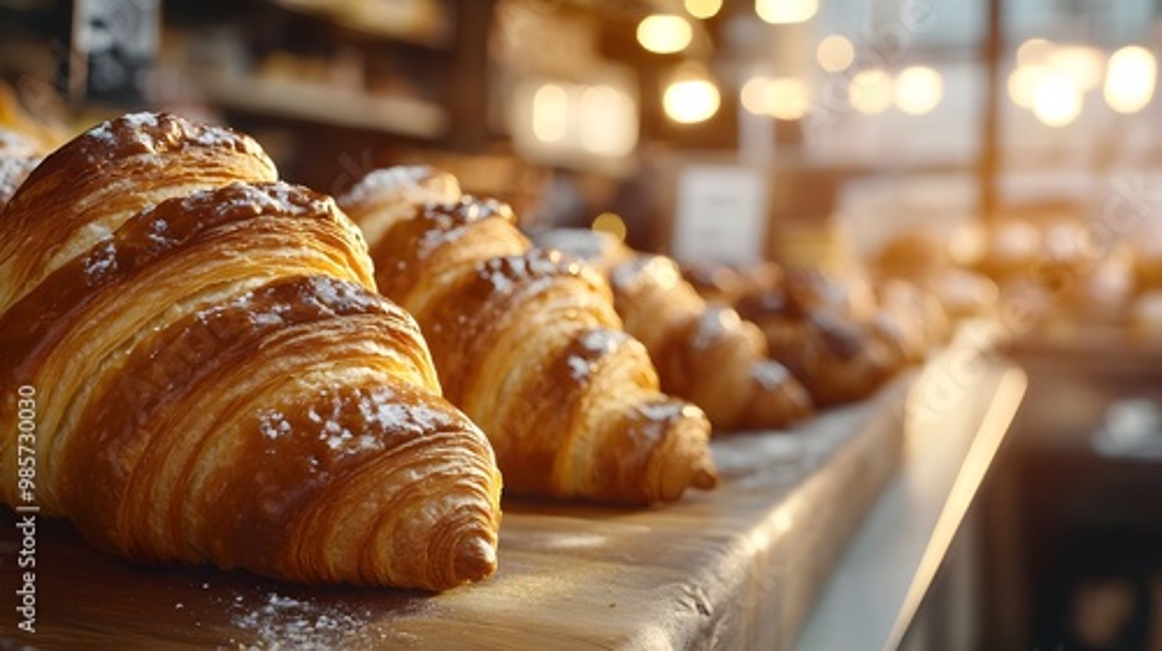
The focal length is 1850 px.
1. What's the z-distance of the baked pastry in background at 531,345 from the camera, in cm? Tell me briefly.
Depth: 53.8cm.
